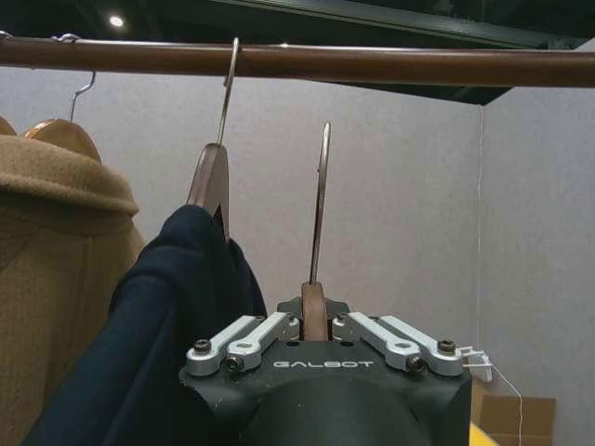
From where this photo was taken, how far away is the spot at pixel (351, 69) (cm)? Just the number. 27.4
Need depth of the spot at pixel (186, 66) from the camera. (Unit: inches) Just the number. 11.5
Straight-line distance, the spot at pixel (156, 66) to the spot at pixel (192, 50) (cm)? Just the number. 3.6
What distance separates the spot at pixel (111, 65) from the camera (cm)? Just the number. 29.9
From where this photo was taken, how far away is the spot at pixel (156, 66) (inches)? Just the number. 11.7
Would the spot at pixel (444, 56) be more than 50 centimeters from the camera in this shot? no
